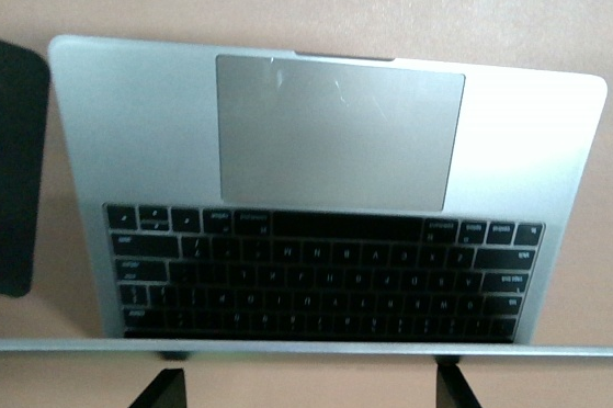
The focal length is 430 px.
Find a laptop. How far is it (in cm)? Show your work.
Position in the image: (296, 199)
Opposite edges: (76, 185), (567, 220)
Size in pixels = sqrt((567 - 76)**2 + (220 - 185)**2) = 492 px
True size ~ 30.3 cm
Distance = focal length * true size / size in pixels = 430 * 30.3 / 492 = 26.5 cm
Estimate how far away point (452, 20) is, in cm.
22.7
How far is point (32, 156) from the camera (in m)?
0.243
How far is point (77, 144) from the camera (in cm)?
23.7
